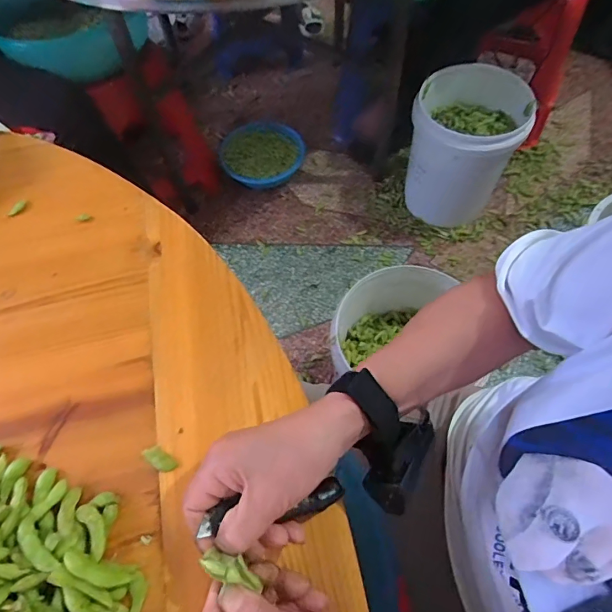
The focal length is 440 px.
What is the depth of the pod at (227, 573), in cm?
28.2
